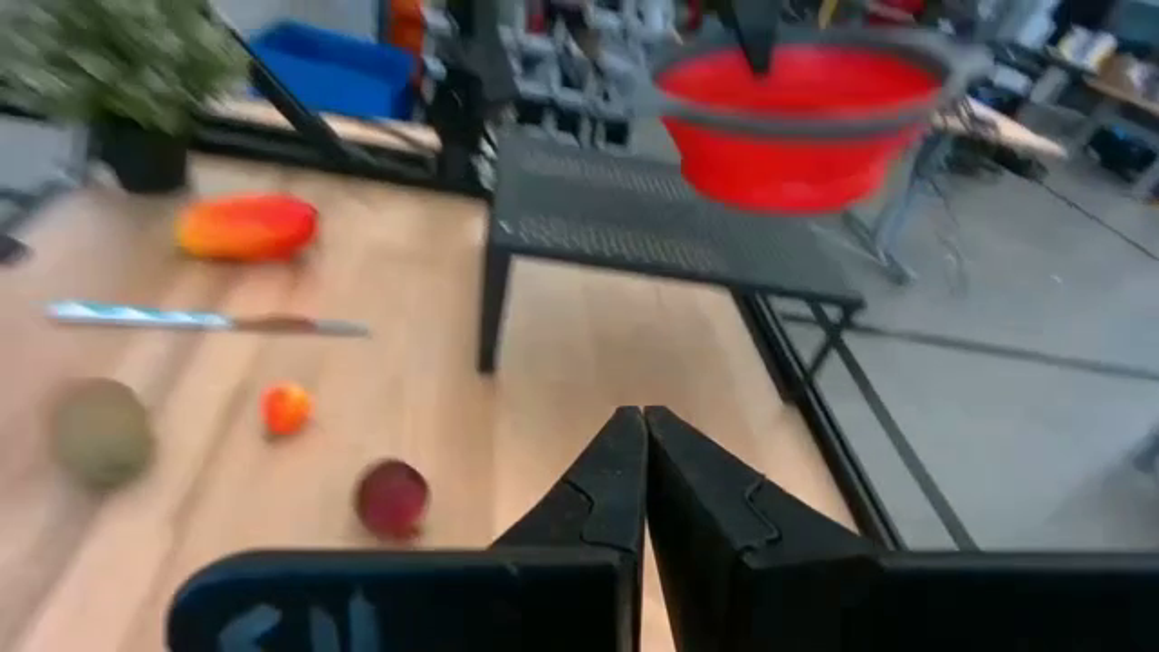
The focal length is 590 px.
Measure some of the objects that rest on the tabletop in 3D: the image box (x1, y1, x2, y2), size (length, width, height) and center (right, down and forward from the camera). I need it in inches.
brown kiwi: [51, 379, 156, 489]; [2.0, 1.9, 1.8]; [-11.3, 2.7, 13.9] in
small orange-red fruit: [263, 384, 311, 436]; [1.1, 1.1, 0.9]; [-8.2, 2.4, 16.4] in

